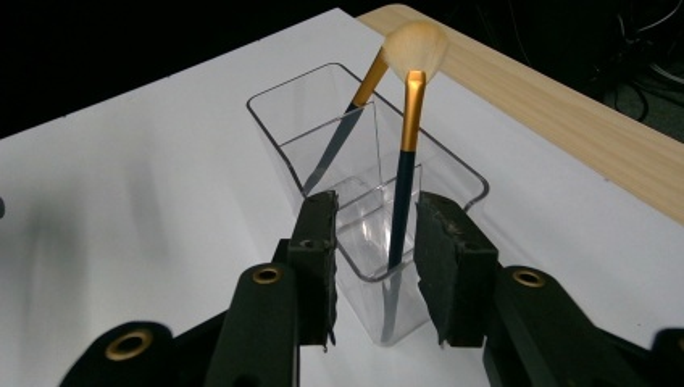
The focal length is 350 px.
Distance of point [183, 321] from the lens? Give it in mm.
227 millimeters

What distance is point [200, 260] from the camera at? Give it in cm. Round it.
26 centimeters

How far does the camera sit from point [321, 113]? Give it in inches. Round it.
9 inches

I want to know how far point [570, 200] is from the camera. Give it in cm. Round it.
24 centimeters

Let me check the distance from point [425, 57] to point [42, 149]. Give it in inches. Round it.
17 inches

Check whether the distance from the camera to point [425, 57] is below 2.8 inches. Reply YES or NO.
NO

